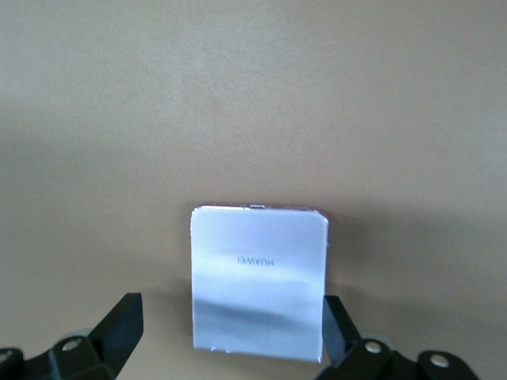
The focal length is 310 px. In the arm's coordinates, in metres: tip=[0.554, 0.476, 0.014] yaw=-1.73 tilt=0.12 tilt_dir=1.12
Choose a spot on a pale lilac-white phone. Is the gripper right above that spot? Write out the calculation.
Pale lilac-white phone: at (259, 283)
Spot straight below the gripper: (237, 297)
Offset right in the image ≈ 0.013 m
Offset up in the image ≈ 0.008 m
Image right, in the arm's axes = (cos(yaw), sin(yaw)) = (cos(-1.73), sin(-1.73)) = (-0.159, -0.987)
Image up, in the arm's axes = (-sin(yaw), cos(yaw)) = (0.987, -0.159)
Move = offset right × image right + offset up × image up = 0.013 × (-0.159, -0.987) + 0.008 × (0.987, -0.159) = (0.006, -0.014) m
Target = tip + move = (0.554, 0.476) + (0.006, -0.014) = (0.560, 0.462) m
Distance to move = √(0.006² + (-0.014)²) = 0.015 m
Lined up (within 0.02 m)? 0.015 < 0.02, so yes
